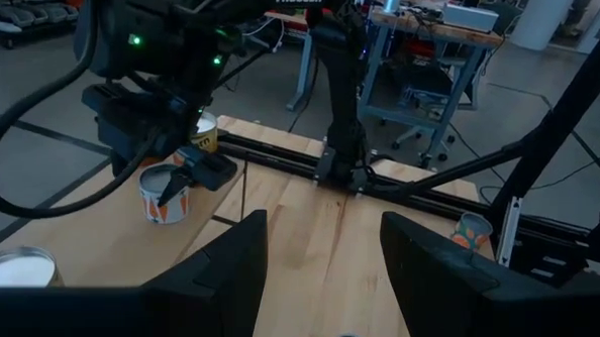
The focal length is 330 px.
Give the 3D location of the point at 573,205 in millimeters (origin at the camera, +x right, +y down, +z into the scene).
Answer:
(2060, 278, 2429)

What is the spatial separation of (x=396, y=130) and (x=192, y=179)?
2788 mm

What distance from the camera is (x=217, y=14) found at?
0.954 ft

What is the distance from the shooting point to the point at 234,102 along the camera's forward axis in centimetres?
302.1

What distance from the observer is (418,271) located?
0.265 ft

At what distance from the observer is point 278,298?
1.780 feet

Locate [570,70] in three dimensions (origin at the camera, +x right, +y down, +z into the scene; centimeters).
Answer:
(443.1, -161.5, 531.0)

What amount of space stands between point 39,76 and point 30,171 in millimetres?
1497

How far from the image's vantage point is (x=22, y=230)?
15.76 inches

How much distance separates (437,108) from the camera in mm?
2551

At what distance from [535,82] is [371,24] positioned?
13.377ft

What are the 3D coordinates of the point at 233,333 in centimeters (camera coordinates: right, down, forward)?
(-1.4, 3.5, 6.8)

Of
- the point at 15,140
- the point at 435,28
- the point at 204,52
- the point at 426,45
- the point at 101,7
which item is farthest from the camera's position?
the point at 426,45

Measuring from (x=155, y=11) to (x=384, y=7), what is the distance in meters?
2.075

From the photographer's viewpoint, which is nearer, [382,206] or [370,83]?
[382,206]

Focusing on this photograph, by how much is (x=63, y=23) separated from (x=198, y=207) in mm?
4621

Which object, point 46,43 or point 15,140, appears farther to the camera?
point 46,43

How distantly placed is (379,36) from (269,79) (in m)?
1.653

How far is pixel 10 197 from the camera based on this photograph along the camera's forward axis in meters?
1.762

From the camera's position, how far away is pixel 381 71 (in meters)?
2.807

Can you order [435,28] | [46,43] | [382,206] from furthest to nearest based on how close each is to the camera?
[46,43] → [435,28] → [382,206]

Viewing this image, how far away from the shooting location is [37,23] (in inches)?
140.12
